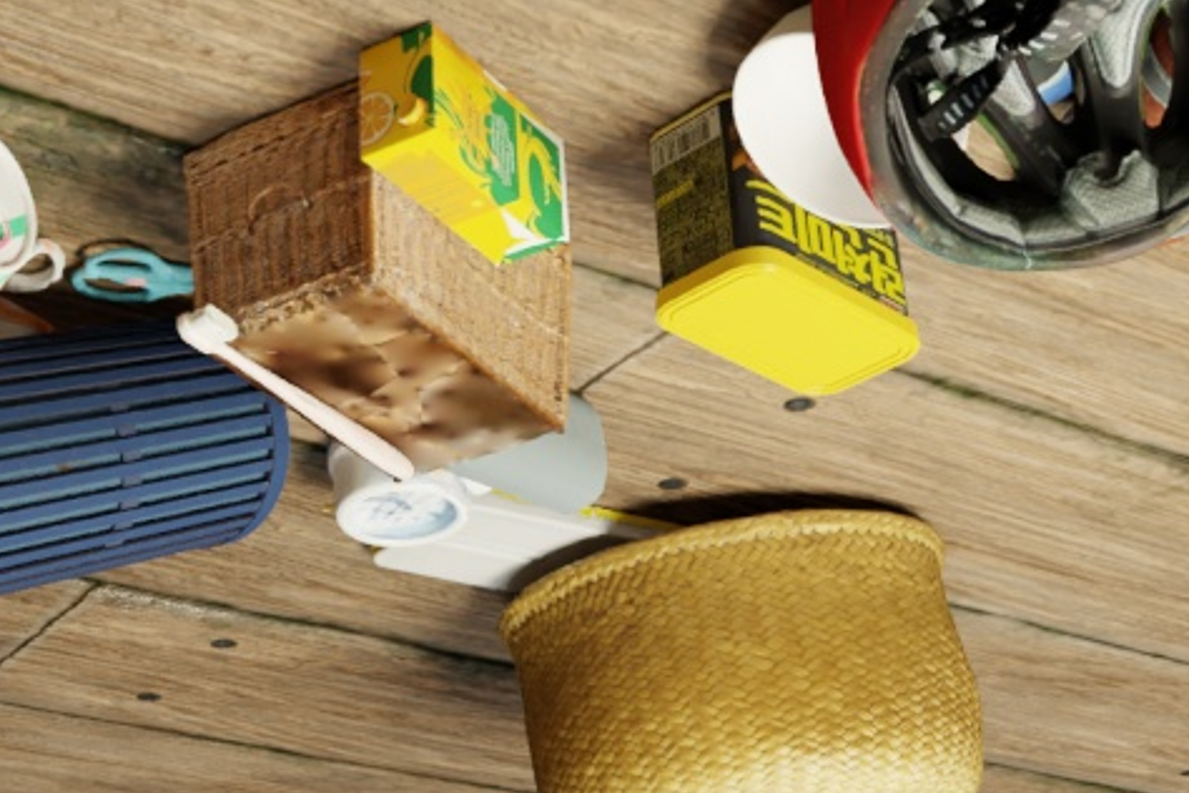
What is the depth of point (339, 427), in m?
1.081
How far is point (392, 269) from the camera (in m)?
1.075
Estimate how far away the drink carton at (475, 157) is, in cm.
106.5
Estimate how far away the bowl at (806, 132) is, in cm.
102.8
